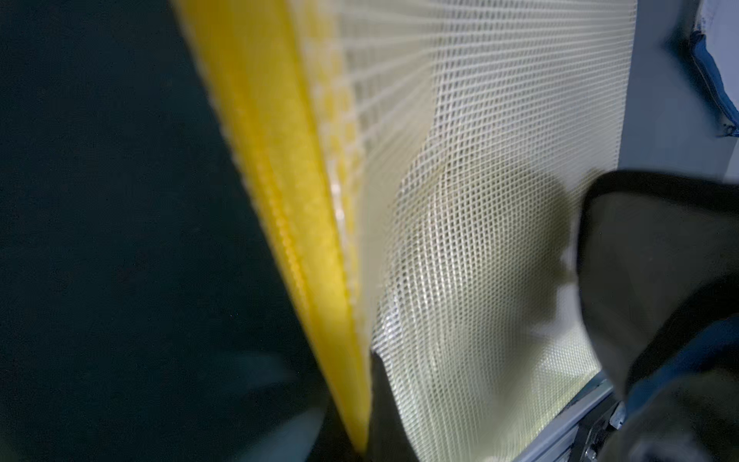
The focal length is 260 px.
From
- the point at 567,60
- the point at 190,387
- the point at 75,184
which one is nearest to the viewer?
the point at 75,184

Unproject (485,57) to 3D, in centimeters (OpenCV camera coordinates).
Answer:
(3.8, -5.1, 8.3)

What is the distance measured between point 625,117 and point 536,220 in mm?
88

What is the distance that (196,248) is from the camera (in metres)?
0.062

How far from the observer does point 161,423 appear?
0.067 m

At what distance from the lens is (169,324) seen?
63mm

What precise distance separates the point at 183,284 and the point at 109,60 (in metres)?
0.044

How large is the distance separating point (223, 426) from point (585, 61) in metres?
0.184

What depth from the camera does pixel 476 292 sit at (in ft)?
0.381

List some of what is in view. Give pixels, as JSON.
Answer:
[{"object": "yellow zipper band", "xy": [288, 199]}]

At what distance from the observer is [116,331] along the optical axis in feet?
0.189

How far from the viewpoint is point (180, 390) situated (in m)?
0.068

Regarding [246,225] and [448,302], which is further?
[448,302]

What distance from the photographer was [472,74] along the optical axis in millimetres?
83

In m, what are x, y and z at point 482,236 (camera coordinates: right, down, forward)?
(0.048, 0.004, 0.106)

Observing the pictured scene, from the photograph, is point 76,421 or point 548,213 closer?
point 76,421

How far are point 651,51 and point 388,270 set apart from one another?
18.8 centimetres

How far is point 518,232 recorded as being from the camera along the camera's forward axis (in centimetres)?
11.5
